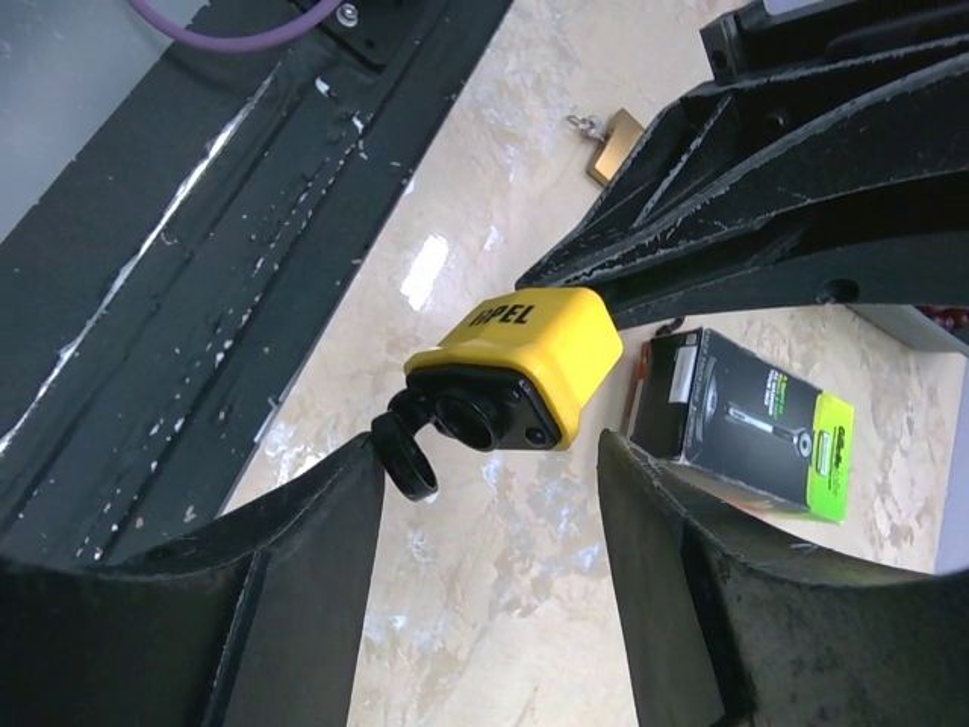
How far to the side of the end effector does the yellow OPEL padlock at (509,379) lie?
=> Right by 0.004m.
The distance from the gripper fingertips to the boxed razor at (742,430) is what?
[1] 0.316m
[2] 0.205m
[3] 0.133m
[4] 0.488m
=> [1]
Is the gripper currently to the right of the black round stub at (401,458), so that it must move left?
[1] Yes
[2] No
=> [1]
